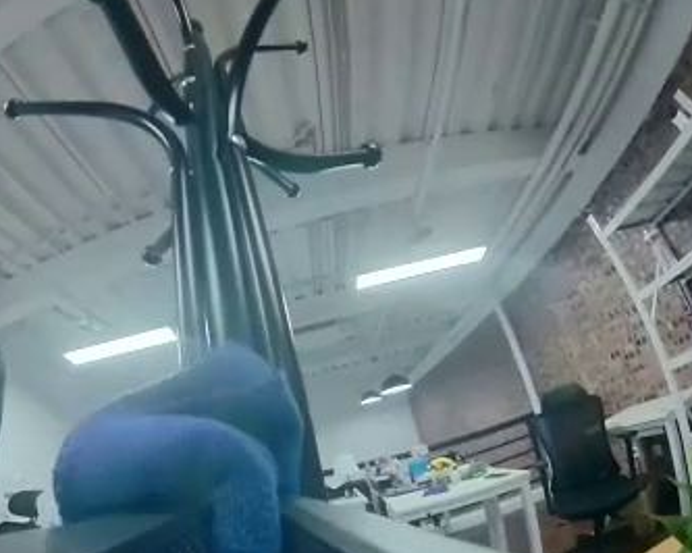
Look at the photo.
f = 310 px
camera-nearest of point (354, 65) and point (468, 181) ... Point (354, 65)
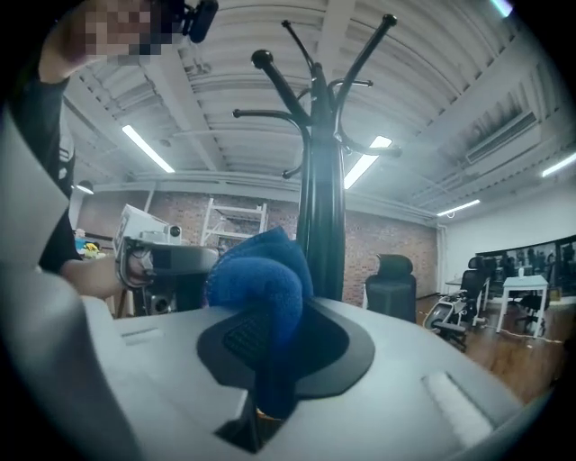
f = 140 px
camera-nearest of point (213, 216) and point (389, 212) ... Point (213, 216)
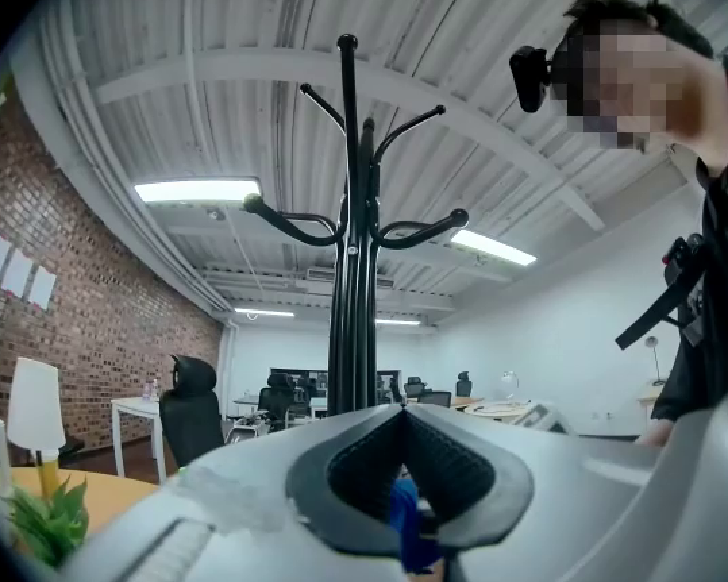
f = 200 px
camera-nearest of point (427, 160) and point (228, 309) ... Point (427, 160)
